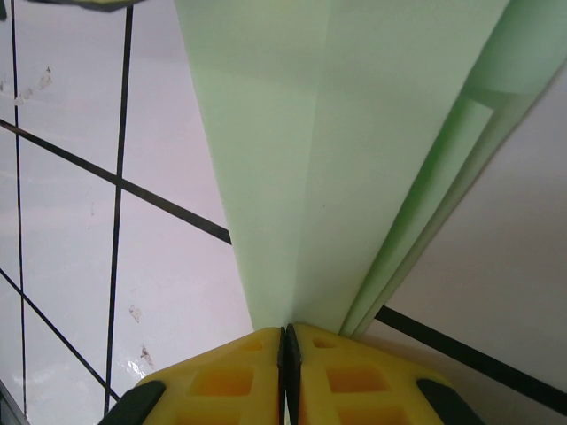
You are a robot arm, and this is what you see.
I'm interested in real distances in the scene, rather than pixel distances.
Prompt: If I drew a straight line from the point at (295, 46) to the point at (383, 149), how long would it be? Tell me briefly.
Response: Around 1.2 in, point to point.

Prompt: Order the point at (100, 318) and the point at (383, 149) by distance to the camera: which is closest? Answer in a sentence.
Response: It looks like the point at (383, 149) is nearer.

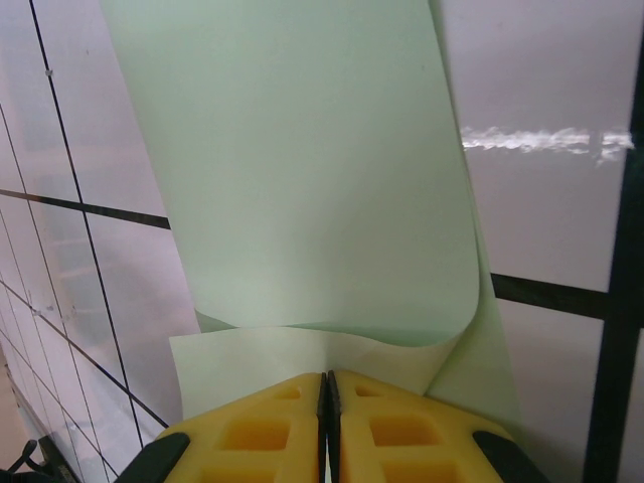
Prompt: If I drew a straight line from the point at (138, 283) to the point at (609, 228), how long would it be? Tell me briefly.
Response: Around 6.2 in, point to point.

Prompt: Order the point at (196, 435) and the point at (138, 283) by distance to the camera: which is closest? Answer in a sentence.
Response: It looks like the point at (196, 435) is nearer.

